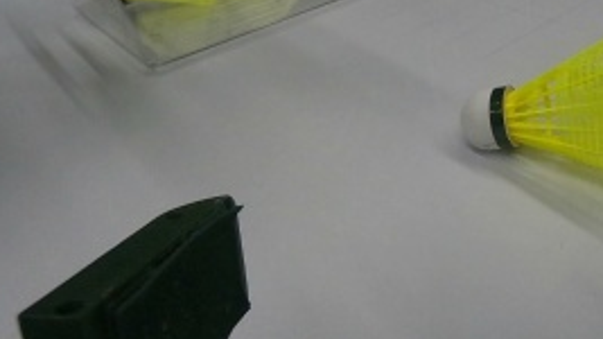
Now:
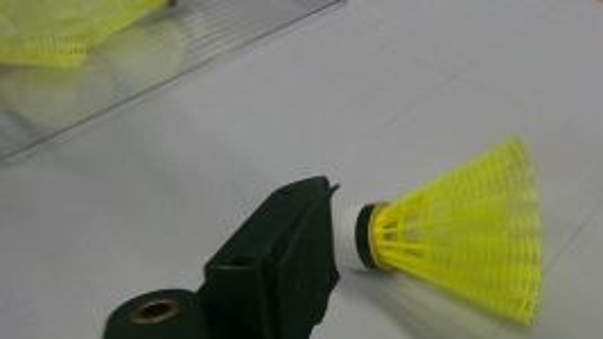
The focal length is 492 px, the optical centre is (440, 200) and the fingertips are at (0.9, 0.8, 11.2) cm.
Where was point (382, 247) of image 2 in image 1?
[514, 119]
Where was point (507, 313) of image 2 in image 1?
out of view
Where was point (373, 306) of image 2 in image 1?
[500, 178]
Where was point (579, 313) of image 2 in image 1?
out of view
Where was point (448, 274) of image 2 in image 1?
[574, 142]
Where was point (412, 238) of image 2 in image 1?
[540, 110]
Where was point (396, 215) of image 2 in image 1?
[526, 91]
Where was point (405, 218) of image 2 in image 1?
[534, 93]
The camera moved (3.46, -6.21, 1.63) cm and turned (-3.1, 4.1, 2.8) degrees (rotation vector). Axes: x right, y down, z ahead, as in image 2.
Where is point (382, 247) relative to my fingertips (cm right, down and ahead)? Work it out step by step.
Match in image 1: (514, 119)
Lens distortion: small
Without the rotation = (514, 119) rotated by (3.1, -4.1, -2.8) degrees = (474, 89)
Shift in y = 89 - 247 = -158 px
Pixels from centre = 89 - 200 = -111 px
Depth = (focal length * move down - pixels from centre * move ahead) / shift = (492 * (-6.21) - (-111) * 1.63) / (-158) = (-3055.32 - (-180.93)) / (-158) = -2874.39 / (-158) = 18.2 cm
Right of the camera = (x - centre x) * depth / focal length = (382 - 440) * 18.2 / 492 = -2.1 cm
Down from the camera = (y - centre y) * depth / focal length = (247 - 200) * 18.2 / 492 = 1.7 cm
Offset = (right, down, depth) - fingertips = (-2.1, 1.7, 18.2) - (0.9, 0.8, 11.2) = (-3.0, 0.9, 7.0) cm
Between the fingers? no
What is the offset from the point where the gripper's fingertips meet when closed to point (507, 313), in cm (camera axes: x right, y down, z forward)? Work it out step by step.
Match in image 1: out of view, so can't triangulate
Estimated depth ~ 17.1 cm
Right of the camera = (x - centre x) * depth / focal length = (507 - 440) * 17.1 / 492 = 2.3 cm
Down from the camera = (y - centre y) * depth / focal length = (313 - 200) * 17.1 / 492 = 3.9 cm
Offset = (right, down, depth) - fingertips = (2.3, 3.9, 17.1) - (0.9, 0.8, 11.2) = (1.4, 3.1, 5.9) cm
Between the fingers? no
